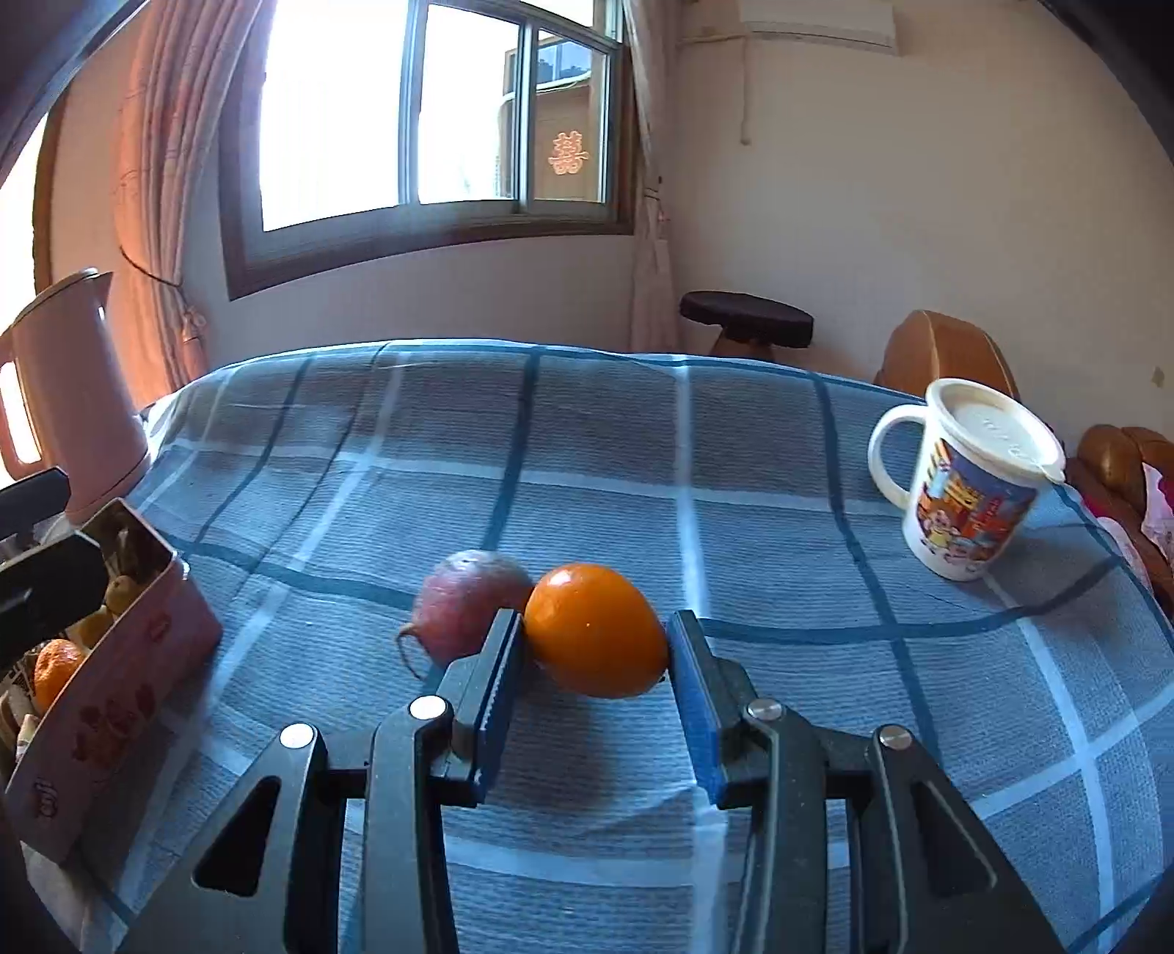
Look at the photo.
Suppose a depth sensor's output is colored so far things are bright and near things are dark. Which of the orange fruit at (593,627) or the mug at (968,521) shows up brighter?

the mug

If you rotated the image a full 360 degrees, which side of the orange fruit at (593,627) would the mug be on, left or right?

right

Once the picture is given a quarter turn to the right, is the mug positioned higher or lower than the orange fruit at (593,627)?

lower

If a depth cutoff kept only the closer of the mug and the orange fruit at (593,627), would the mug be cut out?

yes

